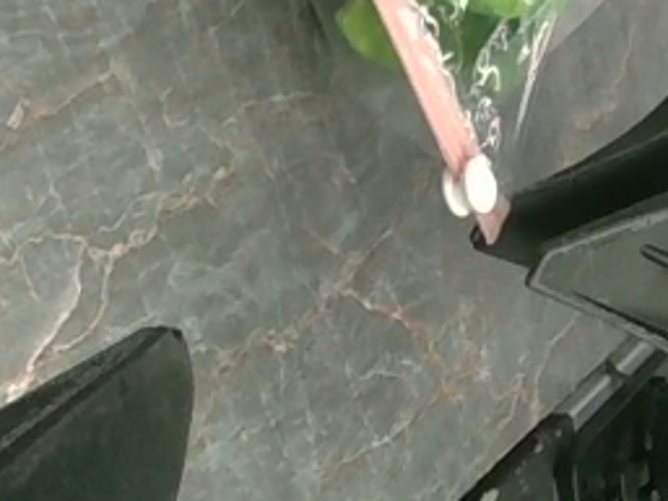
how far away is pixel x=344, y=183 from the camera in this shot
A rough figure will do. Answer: Around 360 mm.
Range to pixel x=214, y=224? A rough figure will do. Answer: Around 312 mm.
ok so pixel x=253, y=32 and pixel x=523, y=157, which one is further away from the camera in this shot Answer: Pixel x=523, y=157.
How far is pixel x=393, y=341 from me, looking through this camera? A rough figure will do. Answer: Around 382 mm.
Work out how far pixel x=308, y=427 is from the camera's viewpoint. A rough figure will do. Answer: Around 343 mm.
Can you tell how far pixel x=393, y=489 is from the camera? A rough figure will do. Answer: Around 380 mm.
